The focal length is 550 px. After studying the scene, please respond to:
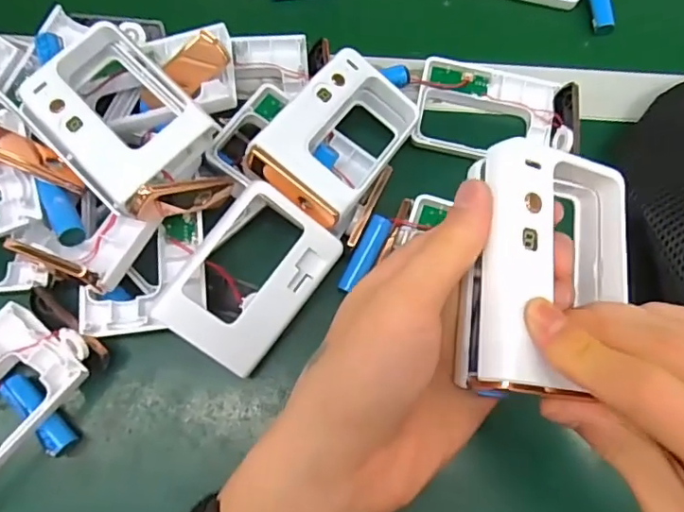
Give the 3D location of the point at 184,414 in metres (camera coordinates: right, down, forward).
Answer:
(-0.089, 0.090, 0.320)

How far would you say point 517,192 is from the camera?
0.209 metres

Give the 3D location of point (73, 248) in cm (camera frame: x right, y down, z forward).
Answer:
(-14.5, -0.4, 30.7)

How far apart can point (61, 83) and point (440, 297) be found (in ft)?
0.785

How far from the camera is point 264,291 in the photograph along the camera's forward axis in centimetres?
31.0

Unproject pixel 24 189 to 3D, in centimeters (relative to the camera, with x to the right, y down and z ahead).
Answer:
(-17.2, -3.6, 30.8)

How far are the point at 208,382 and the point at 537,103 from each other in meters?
0.282

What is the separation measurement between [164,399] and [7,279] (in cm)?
11.5

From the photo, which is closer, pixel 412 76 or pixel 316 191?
pixel 316 191

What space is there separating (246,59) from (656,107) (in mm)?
277

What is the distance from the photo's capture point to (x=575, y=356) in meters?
0.184

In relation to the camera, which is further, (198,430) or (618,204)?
(198,430)

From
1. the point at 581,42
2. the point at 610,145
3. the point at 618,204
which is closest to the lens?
the point at 618,204

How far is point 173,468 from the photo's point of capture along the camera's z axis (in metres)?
0.312

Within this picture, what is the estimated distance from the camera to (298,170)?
30.2 cm

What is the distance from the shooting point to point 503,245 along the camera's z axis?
0.206 metres

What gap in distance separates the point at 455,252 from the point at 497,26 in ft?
0.996

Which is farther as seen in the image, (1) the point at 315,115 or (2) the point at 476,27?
(2) the point at 476,27

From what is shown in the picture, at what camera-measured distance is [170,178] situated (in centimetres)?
30.1

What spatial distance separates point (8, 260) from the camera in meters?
0.329

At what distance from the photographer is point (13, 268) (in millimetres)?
329

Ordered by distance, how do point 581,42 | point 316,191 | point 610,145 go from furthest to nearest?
point 581,42 → point 610,145 → point 316,191
